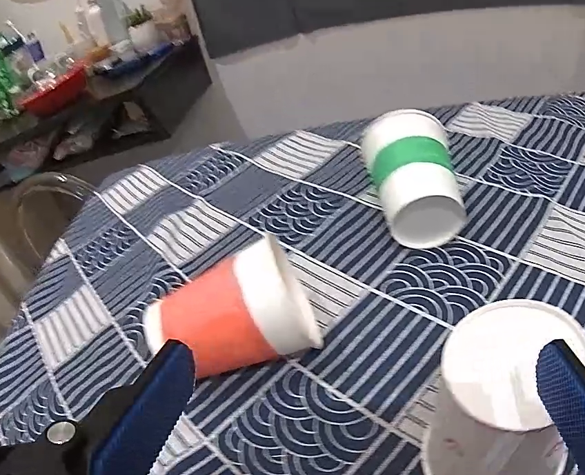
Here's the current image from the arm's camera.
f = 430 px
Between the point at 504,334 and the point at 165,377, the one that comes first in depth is the point at 165,377.
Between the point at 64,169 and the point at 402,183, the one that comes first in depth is the point at 402,183.
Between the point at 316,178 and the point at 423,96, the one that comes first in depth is the point at 316,178.
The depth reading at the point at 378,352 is 24.2cm.
